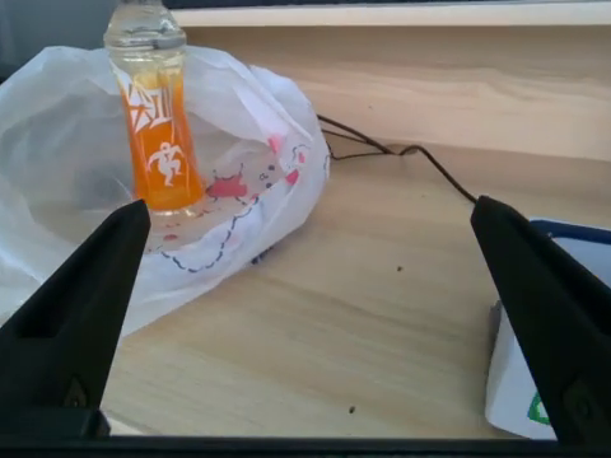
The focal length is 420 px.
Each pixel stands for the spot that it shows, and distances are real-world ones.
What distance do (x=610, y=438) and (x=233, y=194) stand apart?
415mm

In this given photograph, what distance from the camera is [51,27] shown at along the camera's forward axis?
55.4 cm

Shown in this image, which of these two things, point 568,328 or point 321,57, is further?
point 321,57

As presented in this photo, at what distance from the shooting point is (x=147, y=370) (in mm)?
255

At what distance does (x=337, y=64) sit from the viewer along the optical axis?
0.60 metres

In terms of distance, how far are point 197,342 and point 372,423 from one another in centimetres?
12.1

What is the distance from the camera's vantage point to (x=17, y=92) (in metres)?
0.33

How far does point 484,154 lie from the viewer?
0.56 m

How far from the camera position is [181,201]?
15.77 inches

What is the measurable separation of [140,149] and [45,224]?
0.362 ft

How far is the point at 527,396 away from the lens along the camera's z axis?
7.91 inches

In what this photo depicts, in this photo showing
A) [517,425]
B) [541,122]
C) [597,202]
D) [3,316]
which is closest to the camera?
[517,425]

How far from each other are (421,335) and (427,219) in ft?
0.53

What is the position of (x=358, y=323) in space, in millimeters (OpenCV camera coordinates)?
(36, 66, 292)

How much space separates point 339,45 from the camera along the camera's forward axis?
0.58m

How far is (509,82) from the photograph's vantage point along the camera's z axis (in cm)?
53.3

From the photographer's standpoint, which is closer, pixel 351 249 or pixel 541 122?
pixel 351 249

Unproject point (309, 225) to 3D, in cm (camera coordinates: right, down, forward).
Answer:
(0.3, -0.2, 40.4)

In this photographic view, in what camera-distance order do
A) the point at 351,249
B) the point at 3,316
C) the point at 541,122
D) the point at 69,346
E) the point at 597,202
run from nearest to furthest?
the point at 69,346
the point at 3,316
the point at 351,249
the point at 597,202
the point at 541,122

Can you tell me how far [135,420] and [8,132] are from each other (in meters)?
0.26

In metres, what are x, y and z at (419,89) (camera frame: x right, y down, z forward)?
(0.152, -0.187, 0.575)

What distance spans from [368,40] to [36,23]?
452 millimetres

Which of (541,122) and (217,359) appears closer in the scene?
(217,359)
